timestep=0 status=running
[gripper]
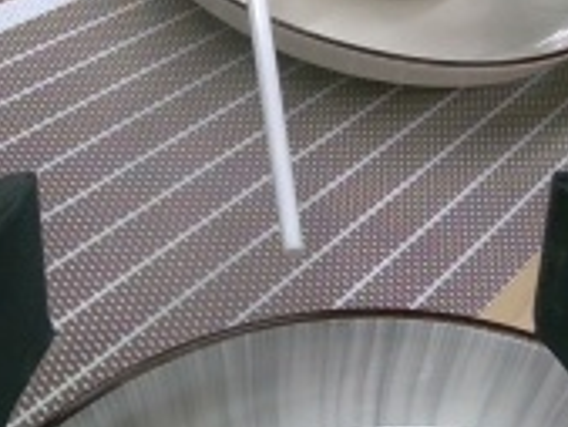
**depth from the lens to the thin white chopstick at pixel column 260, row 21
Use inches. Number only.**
7

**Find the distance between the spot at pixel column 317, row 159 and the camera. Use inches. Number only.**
8

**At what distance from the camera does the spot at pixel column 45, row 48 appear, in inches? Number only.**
8

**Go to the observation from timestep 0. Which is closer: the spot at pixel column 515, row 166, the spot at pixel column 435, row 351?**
spot at pixel column 435, row 351

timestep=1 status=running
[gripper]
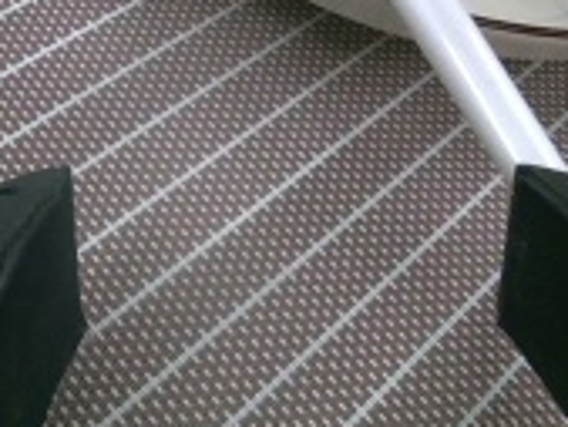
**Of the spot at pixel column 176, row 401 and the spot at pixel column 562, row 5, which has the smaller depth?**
spot at pixel column 176, row 401

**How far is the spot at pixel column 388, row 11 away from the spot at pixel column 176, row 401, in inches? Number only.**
3

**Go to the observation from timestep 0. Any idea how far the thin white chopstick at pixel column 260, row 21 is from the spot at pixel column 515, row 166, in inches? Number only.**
4

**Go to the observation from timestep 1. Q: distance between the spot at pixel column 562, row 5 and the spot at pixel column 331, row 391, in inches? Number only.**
4

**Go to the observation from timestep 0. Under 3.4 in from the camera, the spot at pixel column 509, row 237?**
No.

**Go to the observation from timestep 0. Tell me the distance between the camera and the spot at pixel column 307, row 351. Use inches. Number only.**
5

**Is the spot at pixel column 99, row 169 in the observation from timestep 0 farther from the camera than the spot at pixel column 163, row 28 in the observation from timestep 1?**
Yes.

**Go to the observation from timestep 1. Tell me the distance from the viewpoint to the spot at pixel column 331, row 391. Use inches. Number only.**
5

